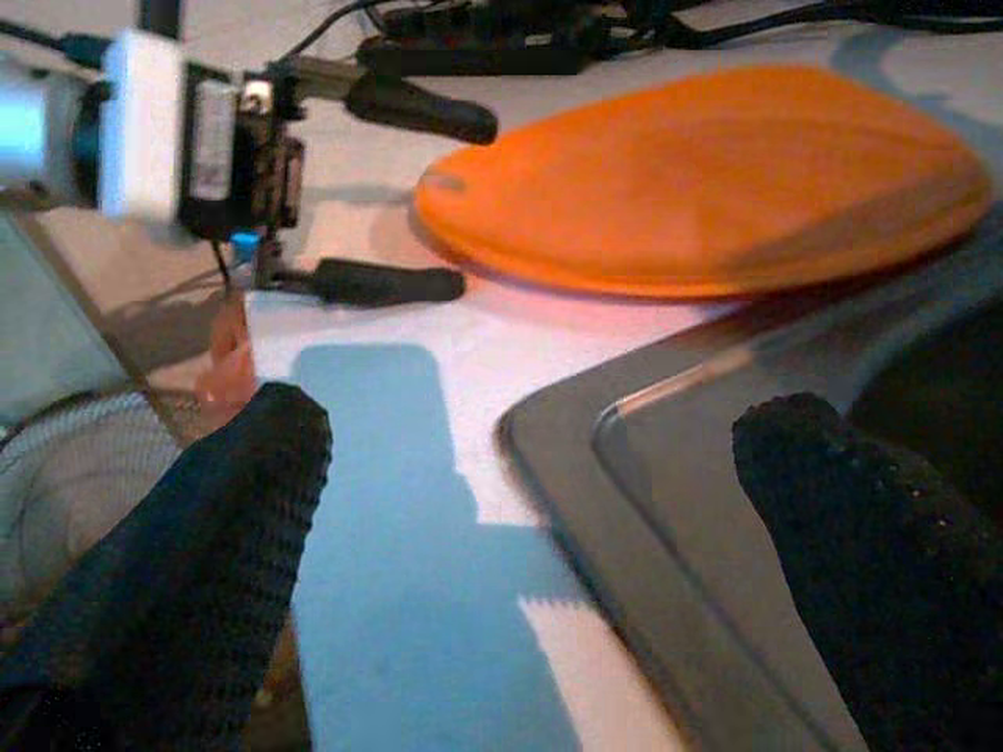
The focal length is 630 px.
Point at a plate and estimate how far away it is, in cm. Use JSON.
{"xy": [706, 174], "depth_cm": 30.0}
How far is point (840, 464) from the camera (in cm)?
7.6
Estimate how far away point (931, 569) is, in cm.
6.2
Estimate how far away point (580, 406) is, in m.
0.196
